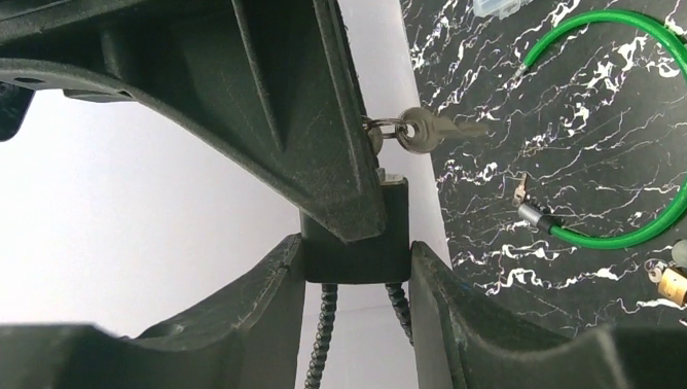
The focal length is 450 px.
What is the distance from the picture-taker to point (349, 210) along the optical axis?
127mm

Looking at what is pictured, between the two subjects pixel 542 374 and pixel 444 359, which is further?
pixel 444 359

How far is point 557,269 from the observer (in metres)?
0.577

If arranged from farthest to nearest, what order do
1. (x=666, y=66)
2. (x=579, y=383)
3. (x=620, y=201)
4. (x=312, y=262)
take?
(x=620, y=201) → (x=666, y=66) → (x=312, y=262) → (x=579, y=383)

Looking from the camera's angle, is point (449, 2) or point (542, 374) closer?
point (542, 374)

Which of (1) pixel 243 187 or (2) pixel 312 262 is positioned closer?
(2) pixel 312 262

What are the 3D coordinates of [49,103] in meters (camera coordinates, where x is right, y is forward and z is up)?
(-0.482, 0.746, 0.150)

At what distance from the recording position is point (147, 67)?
0.126 m

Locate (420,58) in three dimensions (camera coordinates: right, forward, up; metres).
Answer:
(0.157, 0.903, 0.279)

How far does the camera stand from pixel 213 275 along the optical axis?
0.749 meters

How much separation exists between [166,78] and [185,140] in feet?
2.312

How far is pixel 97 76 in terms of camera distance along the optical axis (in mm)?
122

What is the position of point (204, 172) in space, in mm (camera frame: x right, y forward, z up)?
(-242, 786, 39)

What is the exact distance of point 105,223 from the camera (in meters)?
0.725

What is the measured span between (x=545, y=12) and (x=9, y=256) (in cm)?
83.6

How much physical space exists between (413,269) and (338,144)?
0.132ft

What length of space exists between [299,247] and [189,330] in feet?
0.200

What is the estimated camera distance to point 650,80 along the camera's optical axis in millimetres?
434

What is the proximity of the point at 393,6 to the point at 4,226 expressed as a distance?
0.842 metres

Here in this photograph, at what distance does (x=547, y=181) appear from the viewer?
58.2 cm

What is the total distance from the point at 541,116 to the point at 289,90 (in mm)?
545

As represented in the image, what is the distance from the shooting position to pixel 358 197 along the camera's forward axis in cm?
12.7

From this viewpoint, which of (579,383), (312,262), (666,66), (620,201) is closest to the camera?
(579,383)
